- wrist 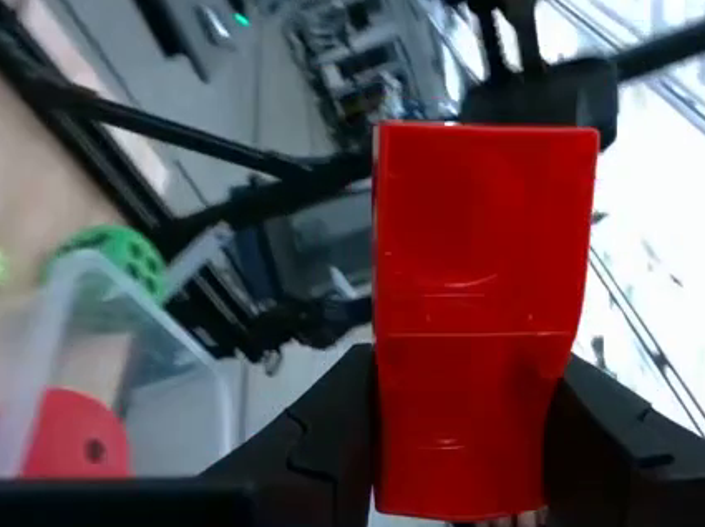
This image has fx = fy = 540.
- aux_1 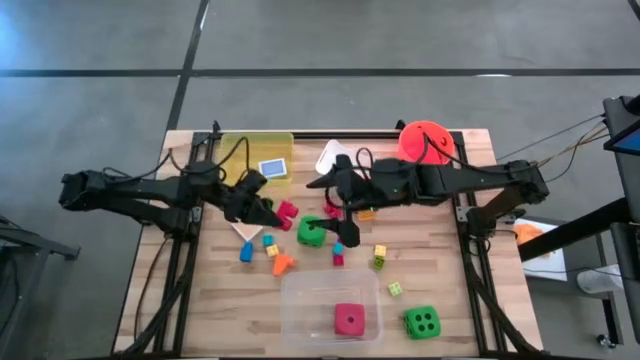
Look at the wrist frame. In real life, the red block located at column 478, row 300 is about 0.06 m long.
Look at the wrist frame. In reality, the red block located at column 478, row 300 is 0.03 m wide.
